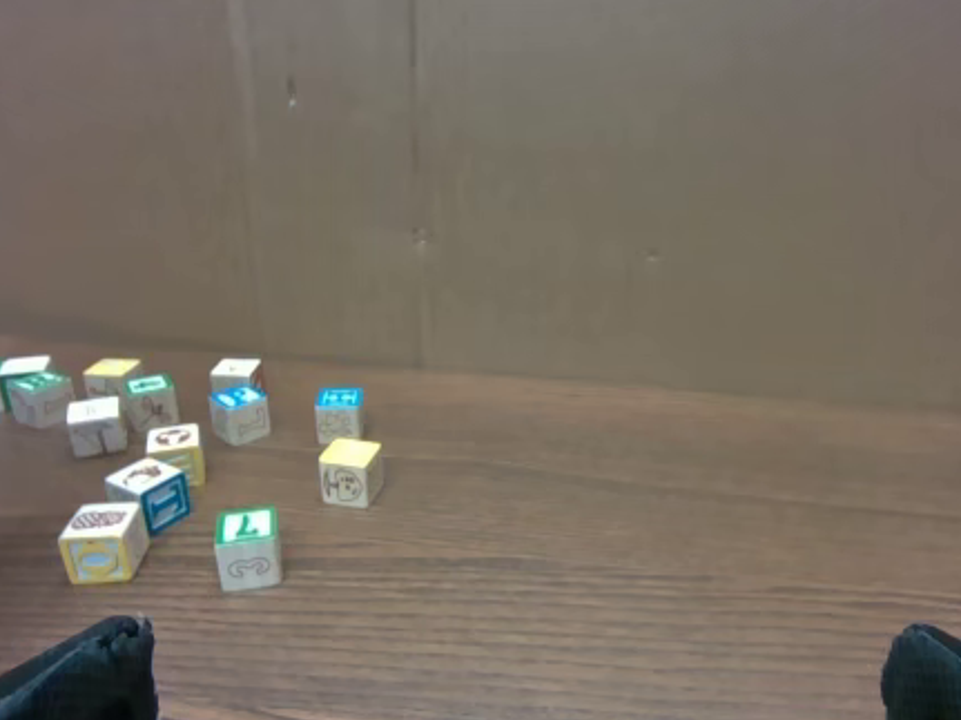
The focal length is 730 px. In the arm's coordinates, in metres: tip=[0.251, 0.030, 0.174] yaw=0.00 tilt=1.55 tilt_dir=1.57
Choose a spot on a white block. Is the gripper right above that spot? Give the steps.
White block: pixel (246, 533)
Going straight down, the gripper lands: below the image
Gap right in the image ≈ -0.145 m
Gap up in the image ≈ 0.230 m
Image right, in the arm's axes = (cos(yaw), sin(yaw)) = (cos(0.00), sin(0.00)) = (1.000, 0.000)
Image up, in the arm's axes = (-sin(yaw), cos(yaw)) = (0.000, 1.000)
Move = gap right × image right + gap up × image up = -0.145 × (1.000, 0.000) + 0.230 × (0.000, 1.000) = (-0.145, 0.230) m
Goal = tip + move = (0.251, 0.030) + (-0.145, 0.230) = (0.106, 0.260) m
Distance to move = √((-0.145)² + 0.230²) = 0.272 m
Lined up (within 0.02 m)? 0.272 ≥ 0.02, so no
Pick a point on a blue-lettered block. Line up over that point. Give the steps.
Blue-lettered block: pixel (148, 484)
Going straight down, the gripper lands: below the image
Gap right in the image ≈ -0.216 m
Gap up in the image ≈ 0.273 m
Image right, in the arm's axes = (cos(yaw), sin(yaw)) = (cos(0.00), sin(0.00)) = (1.000, 0.000)
Image up, in the arm's axes = (-sin(yaw), cos(yaw)) = (0.000, 1.000)
Move = gap right × image right + gap up × image up = -0.216 × (1.000, 0.000) + 0.273 × (0.000, 1.000) = (-0.216, 0.273) m
Goal = tip + move = (0.251, 0.030) + (-0.216, 0.273) = (0.035, 0.303) m
Distance to move = √((-0.216)² + 0.273²) = 0.348 m
Already lined up (within 0.02 m)? 0.348 ≥ 0.02, so no
